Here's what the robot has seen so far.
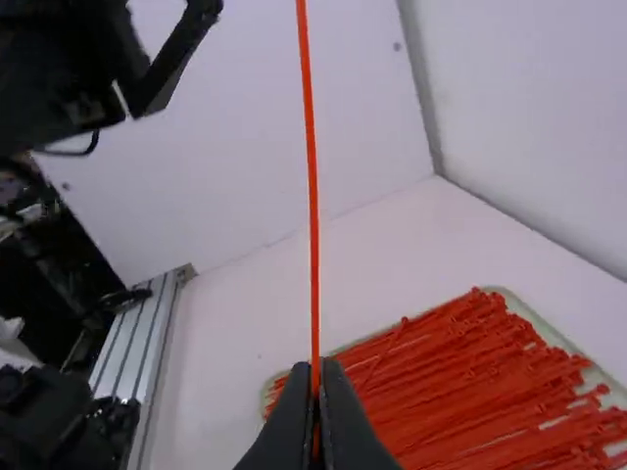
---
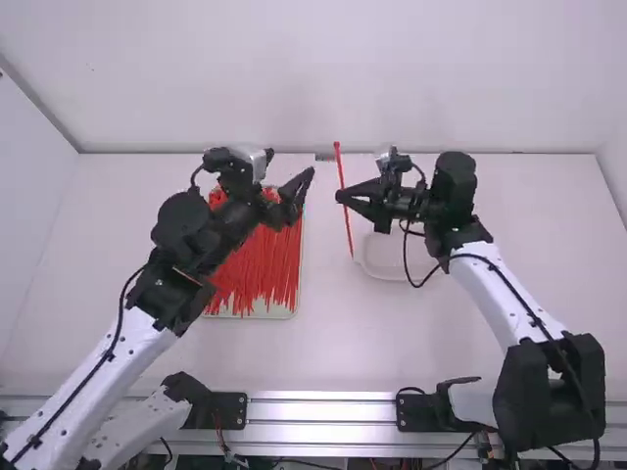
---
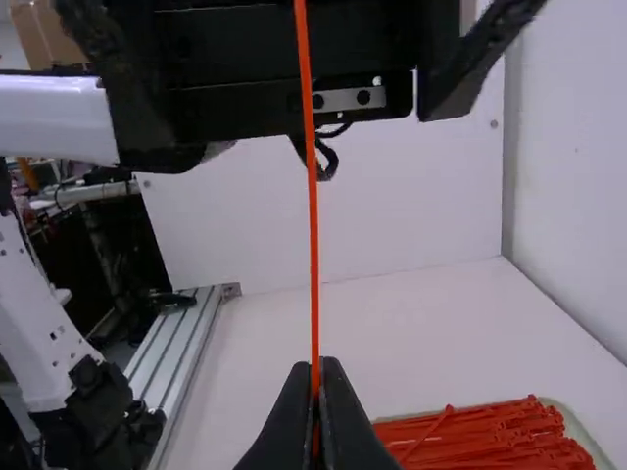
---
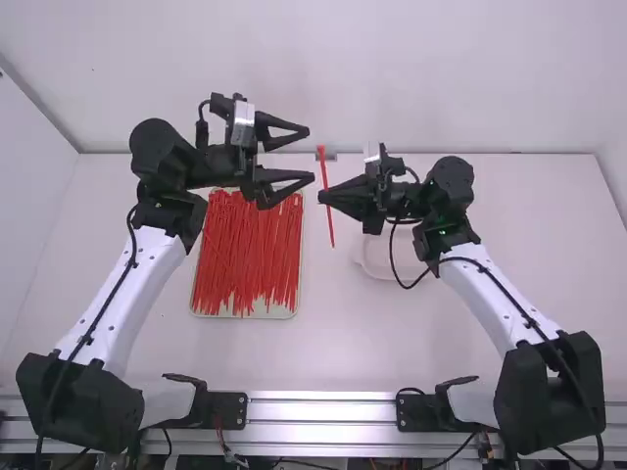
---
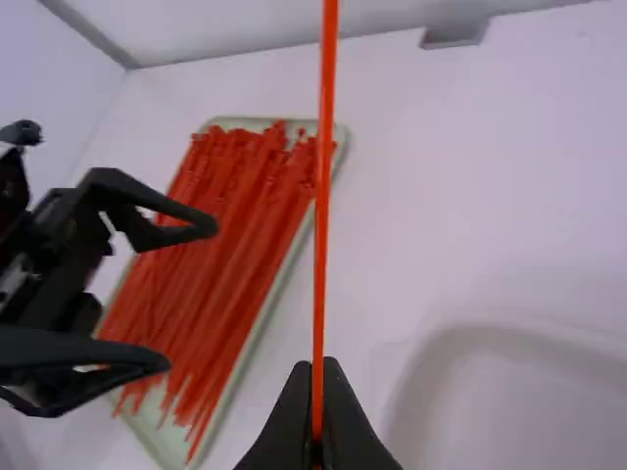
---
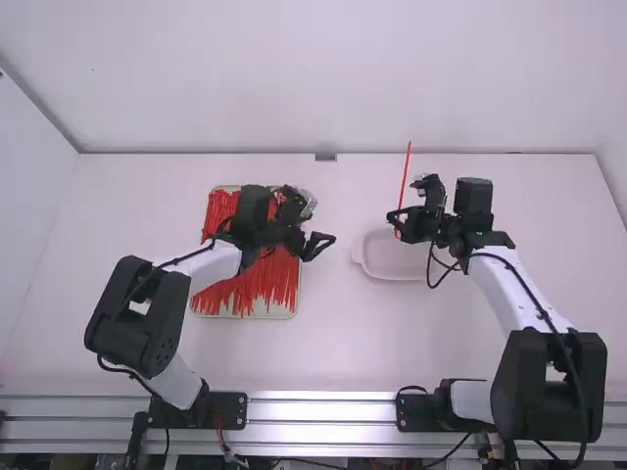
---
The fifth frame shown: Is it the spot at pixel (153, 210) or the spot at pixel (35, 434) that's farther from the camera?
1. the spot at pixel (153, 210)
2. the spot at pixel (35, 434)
2

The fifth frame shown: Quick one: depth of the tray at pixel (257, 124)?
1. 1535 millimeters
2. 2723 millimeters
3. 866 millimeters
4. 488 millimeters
4

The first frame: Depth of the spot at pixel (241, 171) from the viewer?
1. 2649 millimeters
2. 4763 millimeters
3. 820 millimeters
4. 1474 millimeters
3

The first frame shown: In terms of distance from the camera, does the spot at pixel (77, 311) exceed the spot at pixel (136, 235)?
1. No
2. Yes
2

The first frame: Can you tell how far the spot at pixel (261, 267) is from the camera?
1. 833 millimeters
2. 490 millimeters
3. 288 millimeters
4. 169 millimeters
1

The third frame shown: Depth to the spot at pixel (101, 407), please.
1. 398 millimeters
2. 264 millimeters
1

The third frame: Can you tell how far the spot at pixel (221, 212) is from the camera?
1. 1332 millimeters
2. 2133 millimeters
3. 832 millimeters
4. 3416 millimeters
3

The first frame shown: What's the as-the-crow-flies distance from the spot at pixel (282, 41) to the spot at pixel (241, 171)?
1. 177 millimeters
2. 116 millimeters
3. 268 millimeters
3

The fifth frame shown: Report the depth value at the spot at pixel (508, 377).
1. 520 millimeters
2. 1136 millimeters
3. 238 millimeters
3

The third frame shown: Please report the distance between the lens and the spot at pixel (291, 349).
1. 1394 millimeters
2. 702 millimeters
2

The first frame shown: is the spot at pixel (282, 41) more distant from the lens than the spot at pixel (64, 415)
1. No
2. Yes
2

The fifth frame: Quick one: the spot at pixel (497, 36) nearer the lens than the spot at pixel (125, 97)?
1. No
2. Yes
2

